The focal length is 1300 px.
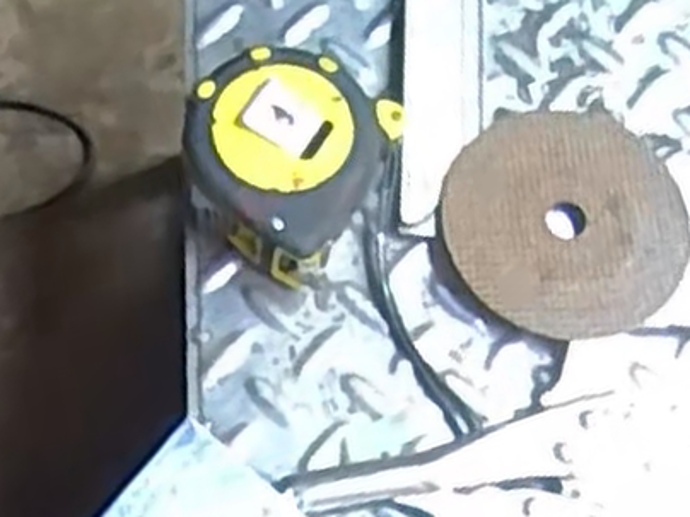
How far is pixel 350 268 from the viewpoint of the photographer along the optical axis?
528 millimetres

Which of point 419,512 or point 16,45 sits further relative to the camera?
point 16,45

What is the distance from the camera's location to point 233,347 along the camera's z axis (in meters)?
0.512

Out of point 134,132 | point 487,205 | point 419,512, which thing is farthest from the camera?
point 134,132

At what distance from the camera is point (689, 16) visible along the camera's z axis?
0.586 meters

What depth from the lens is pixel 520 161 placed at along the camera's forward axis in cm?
53.6

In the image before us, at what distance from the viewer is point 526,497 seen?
488mm

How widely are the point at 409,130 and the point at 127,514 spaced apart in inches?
8.06

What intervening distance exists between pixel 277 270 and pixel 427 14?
0.467 feet

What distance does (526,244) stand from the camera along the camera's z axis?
0.526m

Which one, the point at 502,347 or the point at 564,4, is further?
the point at 564,4

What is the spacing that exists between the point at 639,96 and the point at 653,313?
104 millimetres

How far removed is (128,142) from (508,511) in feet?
1.482

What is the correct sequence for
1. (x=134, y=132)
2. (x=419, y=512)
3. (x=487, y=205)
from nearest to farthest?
(x=419, y=512) → (x=487, y=205) → (x=134, y=132)

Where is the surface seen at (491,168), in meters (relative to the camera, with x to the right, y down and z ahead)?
(0.060, -0.038, 0.536)

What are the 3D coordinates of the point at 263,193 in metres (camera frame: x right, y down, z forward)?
(-0.031, -0.025, 0.494)

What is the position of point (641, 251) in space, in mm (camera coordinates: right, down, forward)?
(119, -3, 528)

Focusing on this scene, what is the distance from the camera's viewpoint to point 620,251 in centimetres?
52.5

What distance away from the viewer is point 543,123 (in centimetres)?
54.4

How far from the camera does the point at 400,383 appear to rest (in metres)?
0.513

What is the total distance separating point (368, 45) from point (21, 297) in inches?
15.07

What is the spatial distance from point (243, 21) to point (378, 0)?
6.2cm
